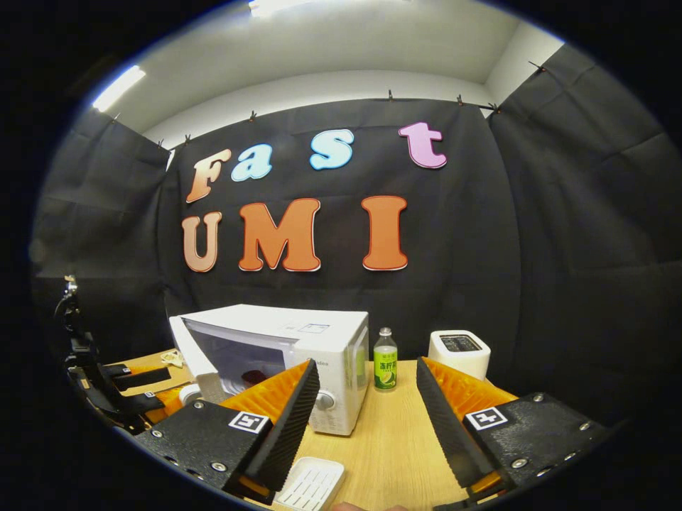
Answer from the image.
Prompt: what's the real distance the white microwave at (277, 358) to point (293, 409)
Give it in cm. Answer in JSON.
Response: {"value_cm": 62.8}

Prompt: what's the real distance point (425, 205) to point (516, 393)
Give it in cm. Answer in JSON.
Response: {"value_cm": 94.8}

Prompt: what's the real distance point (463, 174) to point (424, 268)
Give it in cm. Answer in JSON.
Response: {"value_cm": 45.9}

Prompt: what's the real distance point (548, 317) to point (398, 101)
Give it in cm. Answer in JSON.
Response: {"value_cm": 122.8}

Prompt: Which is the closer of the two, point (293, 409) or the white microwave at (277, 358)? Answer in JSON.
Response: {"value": "point (293, 409)"}

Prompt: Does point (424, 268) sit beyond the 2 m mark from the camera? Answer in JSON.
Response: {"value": false}

